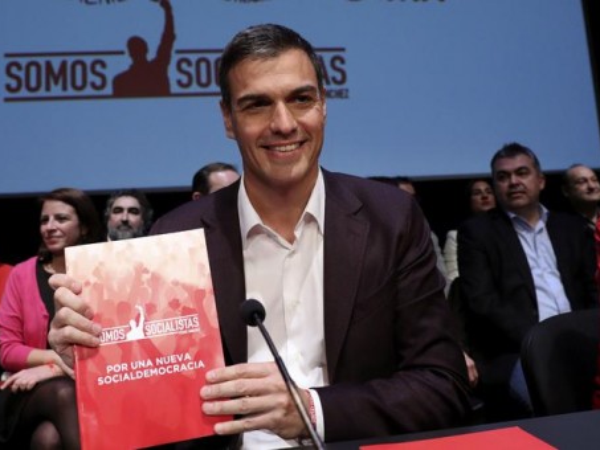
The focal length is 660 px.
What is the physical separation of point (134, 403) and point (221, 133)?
12.1ft

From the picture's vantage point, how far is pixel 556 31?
15.9ft

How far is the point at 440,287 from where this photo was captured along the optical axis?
1.54 m

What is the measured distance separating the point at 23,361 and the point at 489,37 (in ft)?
12.2

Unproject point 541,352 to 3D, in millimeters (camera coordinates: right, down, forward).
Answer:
(576, 305, 1563)

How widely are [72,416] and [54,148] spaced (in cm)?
249

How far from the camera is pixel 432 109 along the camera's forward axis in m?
4.74

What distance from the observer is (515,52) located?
4800 mm

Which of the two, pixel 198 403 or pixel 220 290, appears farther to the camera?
pixel 220 290

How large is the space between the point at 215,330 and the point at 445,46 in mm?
4133

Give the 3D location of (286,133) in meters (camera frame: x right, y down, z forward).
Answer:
(-0.03, -0.20, 1.47)

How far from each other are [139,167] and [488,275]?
2405 mm

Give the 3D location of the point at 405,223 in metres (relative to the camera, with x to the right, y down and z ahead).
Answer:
(0.26, 0.00, 1.58)

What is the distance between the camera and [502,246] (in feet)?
12.1

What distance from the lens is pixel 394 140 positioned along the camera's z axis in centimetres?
470

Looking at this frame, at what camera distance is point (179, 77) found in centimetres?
458

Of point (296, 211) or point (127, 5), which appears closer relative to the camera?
point (296, 211)

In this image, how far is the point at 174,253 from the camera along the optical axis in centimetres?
110

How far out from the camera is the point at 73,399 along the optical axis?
251 centimetres

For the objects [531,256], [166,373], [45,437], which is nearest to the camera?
[166,373]

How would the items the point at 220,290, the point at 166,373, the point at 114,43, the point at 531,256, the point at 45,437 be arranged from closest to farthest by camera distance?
1. the point at 166,373
2. the point at 220,290
3. the point at 45,437
4. the point at 531,256
5. the point at 114,43

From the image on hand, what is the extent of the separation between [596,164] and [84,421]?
4643 millimetres

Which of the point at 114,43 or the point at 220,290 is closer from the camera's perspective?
the point at 220,290
